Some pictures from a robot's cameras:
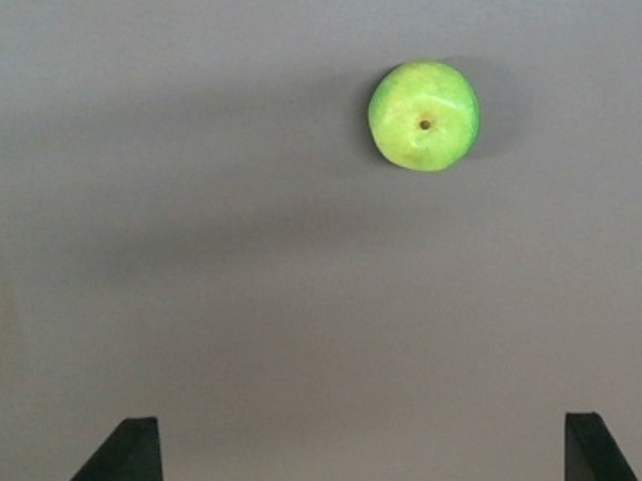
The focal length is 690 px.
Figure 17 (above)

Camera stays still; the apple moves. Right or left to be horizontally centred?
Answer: left
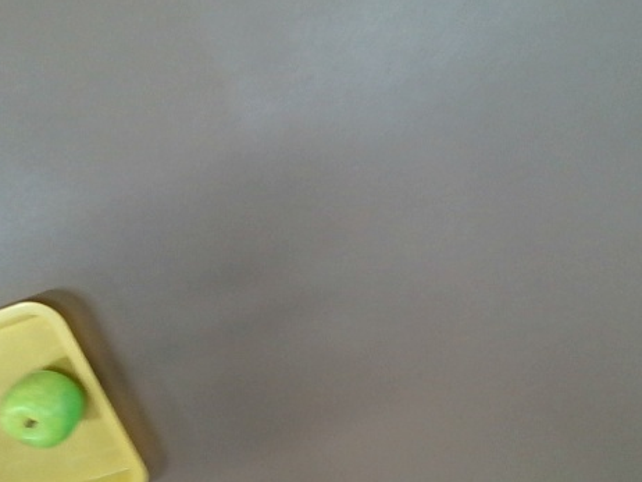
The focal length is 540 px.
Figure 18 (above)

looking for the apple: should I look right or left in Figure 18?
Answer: left
